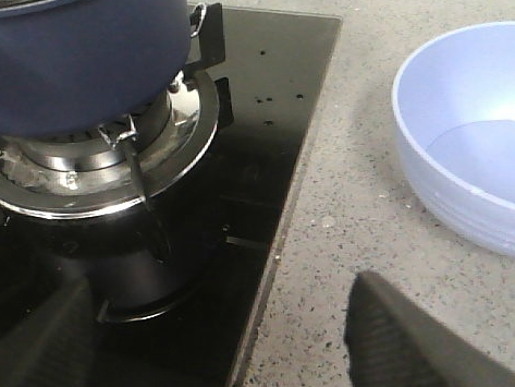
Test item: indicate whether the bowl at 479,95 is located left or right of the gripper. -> right
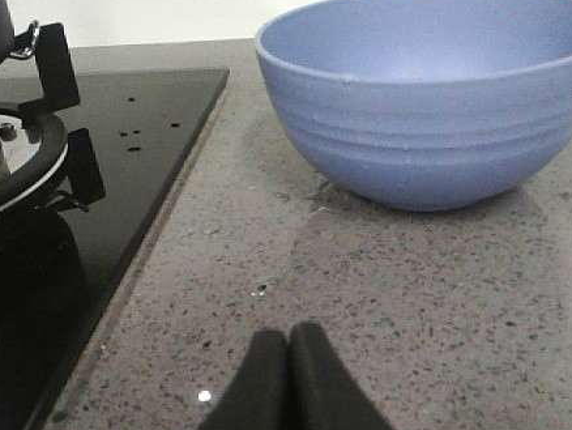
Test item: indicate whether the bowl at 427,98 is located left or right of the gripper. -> right
